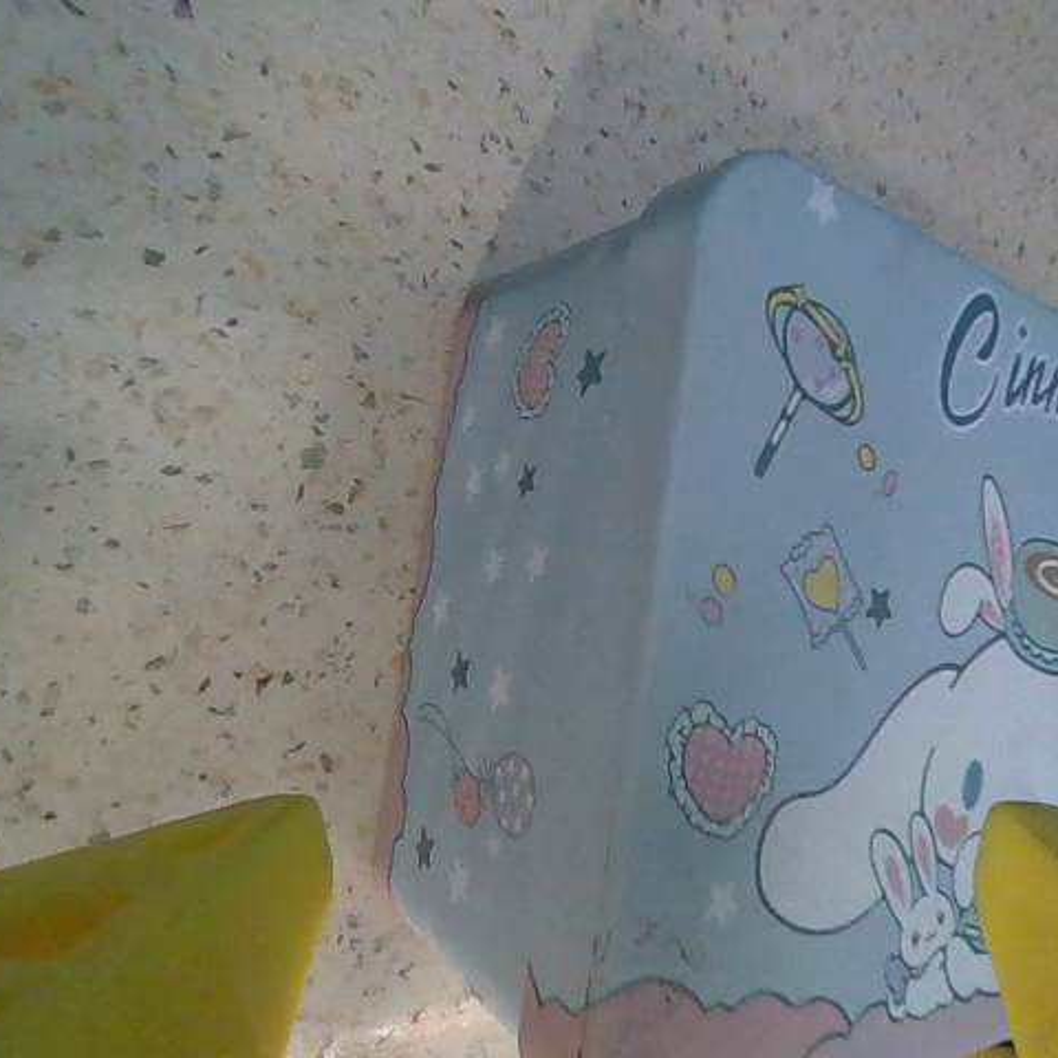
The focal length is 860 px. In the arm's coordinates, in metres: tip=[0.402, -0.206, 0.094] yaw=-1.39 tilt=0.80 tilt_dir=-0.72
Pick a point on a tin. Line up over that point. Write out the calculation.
Tin: pixel (662, 596)
Going straight down, the gripper lands at: (595, 816)
Offset right in the image ≈ 0.005 m
Offset up in the image ≈ 0.027 m
Image right, in the arm's axes = (cos(yaw), sin(yaw)) = (cos(-1.39), sin(-1.39)) = (0.180, -0.984)
Image up, in the arm's axes = (-sin(yaw), cos(yaw)) = (0.984, 0.180)
Move = offset right × image right + offset up × image up = 0.005 × (0.180, -0.984) + 0.027 × (0.984, 0.180) = (0.027, 0.000) m
New position = tip + move = (0.402, -0.206) + (0.027, 0.000) = (0.429, -0.206) m
Distance to move = √(0.027² + 0.000²) = 0.027 m
Lined up before moving (within 0.02 m)? 0.027 ≥ 0.02, so no
